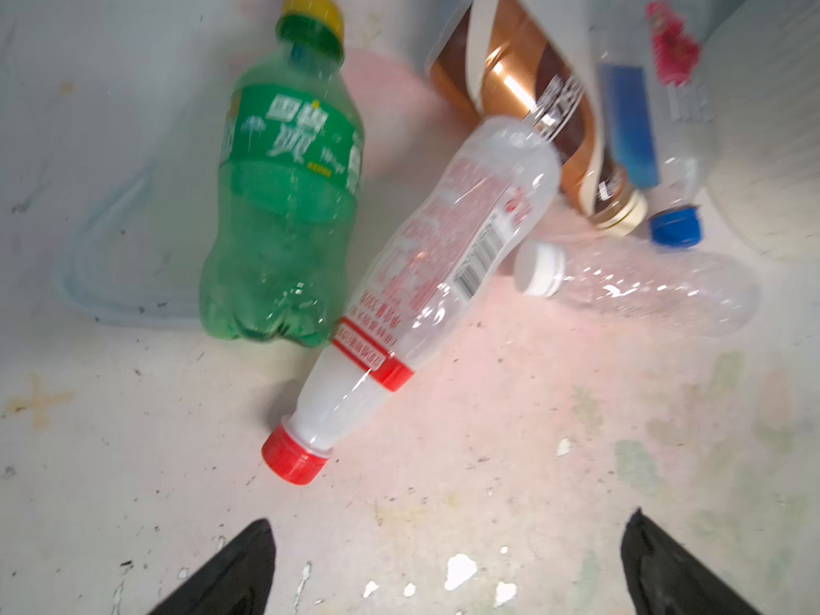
Query: Sweeping your gaze from the left side of the picture, which of the white bottle located at x=497, y=188 or the green plastic bottle located at x=275, y=278 would you notice earlier?
Result: The green plastic bottle
Query: Reading this photo right to left, which comes first, the white bottle located at x=497, y=188 or the green plastic bottle located at x=275, y=278?
Result: The white bottle
